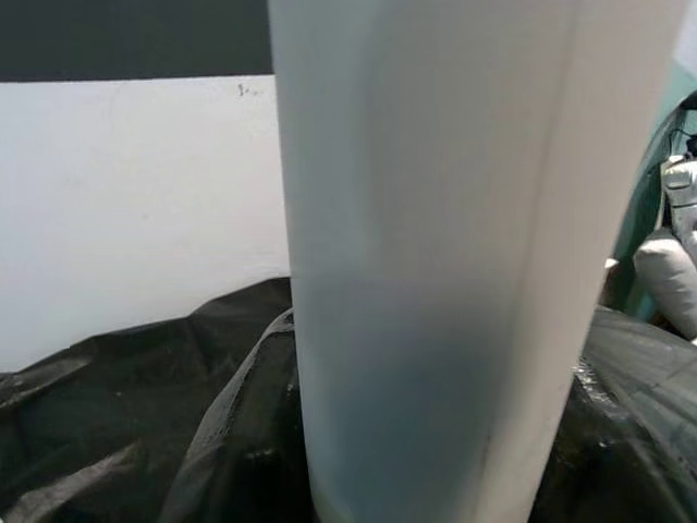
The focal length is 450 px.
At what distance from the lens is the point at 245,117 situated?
0.49 meters

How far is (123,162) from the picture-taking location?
440 millimetres

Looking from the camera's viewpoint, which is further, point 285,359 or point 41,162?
point 41,162

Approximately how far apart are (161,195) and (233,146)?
0.314ft

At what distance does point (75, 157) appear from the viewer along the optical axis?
416mm

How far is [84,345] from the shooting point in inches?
19.00

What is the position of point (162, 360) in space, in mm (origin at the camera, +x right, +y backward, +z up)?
(-217, -500, -112)

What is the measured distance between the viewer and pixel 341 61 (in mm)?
47

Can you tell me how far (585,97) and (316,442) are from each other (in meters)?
0.05

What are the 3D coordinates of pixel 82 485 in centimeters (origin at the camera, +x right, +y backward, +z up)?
(-22.8, -36.7, -18.8)

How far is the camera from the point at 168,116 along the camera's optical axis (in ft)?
1.48

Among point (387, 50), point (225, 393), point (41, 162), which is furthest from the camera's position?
point (41, 162)

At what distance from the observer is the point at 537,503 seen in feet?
0.21

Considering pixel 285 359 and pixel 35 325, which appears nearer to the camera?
pixel 285 359

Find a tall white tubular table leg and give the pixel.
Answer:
(436,252)

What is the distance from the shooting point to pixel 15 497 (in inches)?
13.98

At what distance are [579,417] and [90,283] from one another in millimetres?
509

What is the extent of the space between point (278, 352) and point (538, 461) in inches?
1.64
